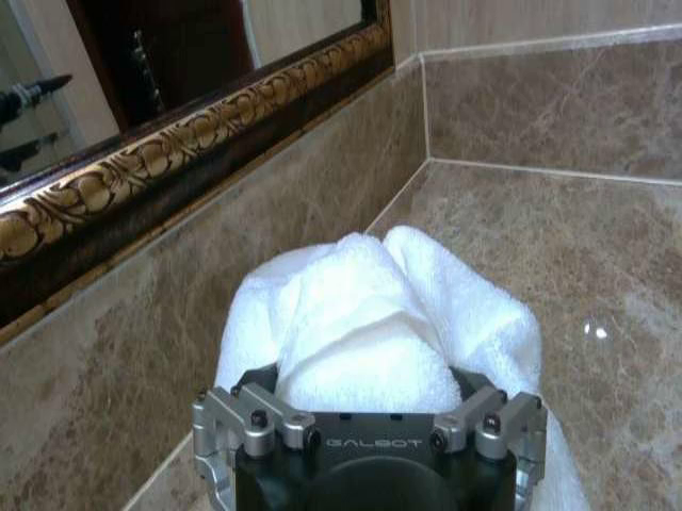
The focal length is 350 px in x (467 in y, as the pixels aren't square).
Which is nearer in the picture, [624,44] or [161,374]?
[161,374]

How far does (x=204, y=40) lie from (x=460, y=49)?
69.7 centimetres

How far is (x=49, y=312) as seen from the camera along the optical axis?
201 millimetres

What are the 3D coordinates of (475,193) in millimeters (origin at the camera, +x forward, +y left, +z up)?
(451, -168, 67)

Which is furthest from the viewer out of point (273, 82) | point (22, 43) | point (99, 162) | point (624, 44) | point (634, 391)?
point (22, 43)

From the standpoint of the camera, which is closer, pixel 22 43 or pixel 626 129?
pixel 626 129

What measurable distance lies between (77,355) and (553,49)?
0.502m

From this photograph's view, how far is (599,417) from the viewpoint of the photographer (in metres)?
0.227

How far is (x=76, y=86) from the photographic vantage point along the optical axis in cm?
110.0

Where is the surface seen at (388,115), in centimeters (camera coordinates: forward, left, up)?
(44.3, -5.4, 14.0)

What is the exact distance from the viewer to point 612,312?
283 mm

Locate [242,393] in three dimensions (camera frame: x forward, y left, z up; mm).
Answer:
(149, 44, -42)

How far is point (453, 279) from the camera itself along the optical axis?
226mm

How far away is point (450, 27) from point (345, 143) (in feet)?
0.705

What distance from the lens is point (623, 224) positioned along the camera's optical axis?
0.355 meters

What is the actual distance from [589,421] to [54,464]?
0.336 metres

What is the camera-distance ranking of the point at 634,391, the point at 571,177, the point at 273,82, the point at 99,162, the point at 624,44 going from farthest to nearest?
the point at 571,177 → the point at 624,44 → the point at 273,82 → the point at 634,391 → the point at 99,162

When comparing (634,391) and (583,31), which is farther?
(583,31)

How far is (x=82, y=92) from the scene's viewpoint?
111.2 centimetres

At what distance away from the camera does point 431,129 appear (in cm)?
52.3

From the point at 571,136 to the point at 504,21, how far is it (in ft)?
0.441

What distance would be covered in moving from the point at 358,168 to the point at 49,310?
0.297 meters

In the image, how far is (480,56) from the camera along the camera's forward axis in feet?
1.472
